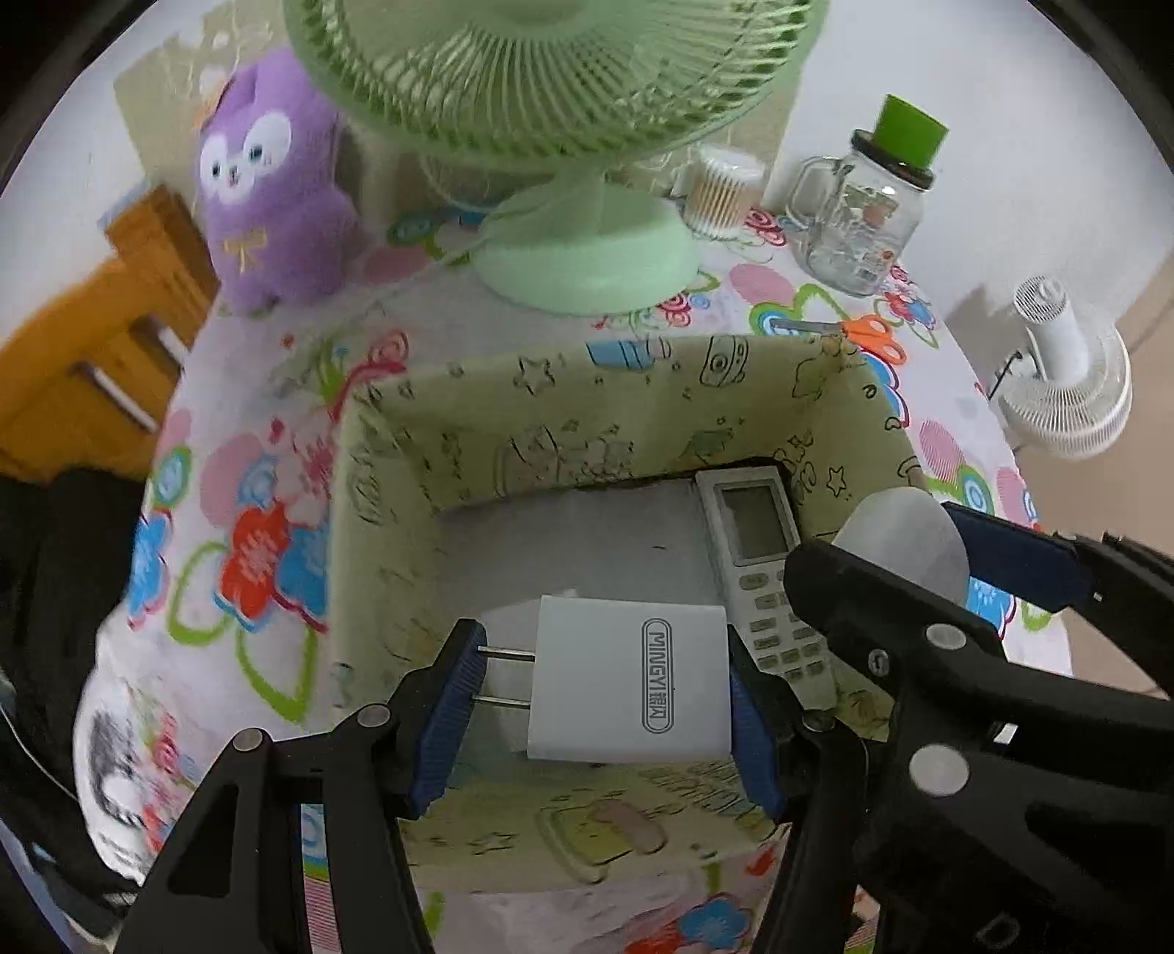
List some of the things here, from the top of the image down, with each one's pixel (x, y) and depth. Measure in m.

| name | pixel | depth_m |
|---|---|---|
| cotton swab container | [726, 181] | 0.273 |
| glass mason jar mug | [872, 207] | 0.232 |
| orange handled scissors | [869, 332] | 0.299 |
| white remote control | [750, 519] | 0.198 |

